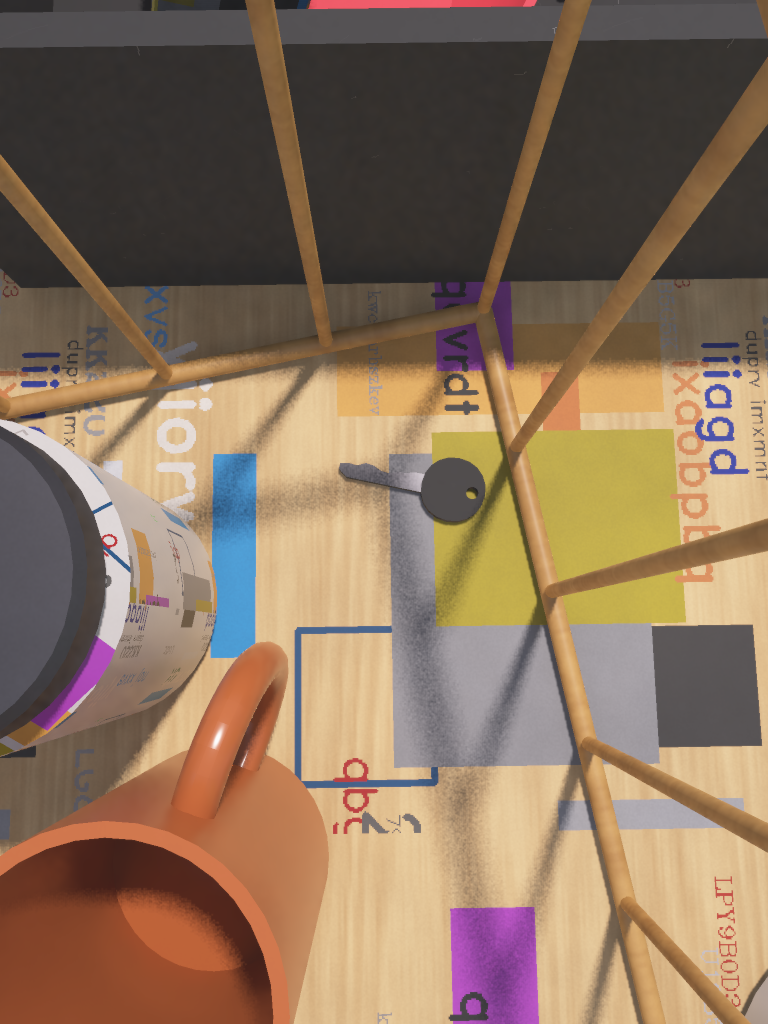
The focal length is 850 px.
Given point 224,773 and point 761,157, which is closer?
point 224,773

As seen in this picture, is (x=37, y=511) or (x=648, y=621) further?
(x=648, y=621)

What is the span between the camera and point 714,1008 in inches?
7.28

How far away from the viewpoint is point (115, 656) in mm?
179

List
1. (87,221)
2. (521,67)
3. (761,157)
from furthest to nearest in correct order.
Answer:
(87,221), (761,157), (521,67)

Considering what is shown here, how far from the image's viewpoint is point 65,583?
0.521 ft

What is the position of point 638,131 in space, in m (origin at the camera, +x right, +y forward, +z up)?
(0.062, 0.206, 0.092)

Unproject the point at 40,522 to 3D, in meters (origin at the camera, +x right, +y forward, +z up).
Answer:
(-0.065, 0.161, -0.002)

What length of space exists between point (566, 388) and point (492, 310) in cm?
8.9

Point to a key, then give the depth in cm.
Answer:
[432, 486], 28.0 cm

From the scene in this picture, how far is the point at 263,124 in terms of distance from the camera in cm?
20.1

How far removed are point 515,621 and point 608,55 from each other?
165 millimetres

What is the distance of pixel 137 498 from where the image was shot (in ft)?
0.70

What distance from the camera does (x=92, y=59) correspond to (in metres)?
0.18

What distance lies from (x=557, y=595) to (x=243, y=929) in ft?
0.46

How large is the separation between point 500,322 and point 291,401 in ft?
0.25

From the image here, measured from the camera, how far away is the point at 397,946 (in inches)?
10.35

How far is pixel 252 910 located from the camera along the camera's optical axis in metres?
0.16
